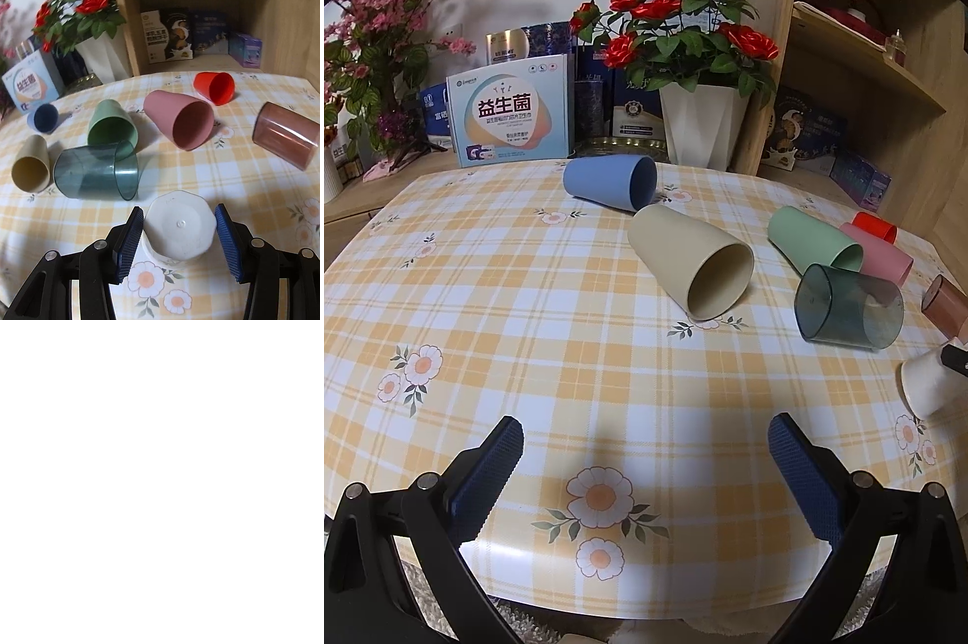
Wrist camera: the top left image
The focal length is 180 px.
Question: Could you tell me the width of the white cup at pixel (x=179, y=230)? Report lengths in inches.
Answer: 1.8 inches

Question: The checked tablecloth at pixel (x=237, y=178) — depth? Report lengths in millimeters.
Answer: 209 millimeters

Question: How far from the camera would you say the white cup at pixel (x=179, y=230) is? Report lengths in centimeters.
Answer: 10.2 centimeters

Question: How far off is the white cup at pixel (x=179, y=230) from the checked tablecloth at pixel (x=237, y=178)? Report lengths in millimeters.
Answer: 133 millimeters

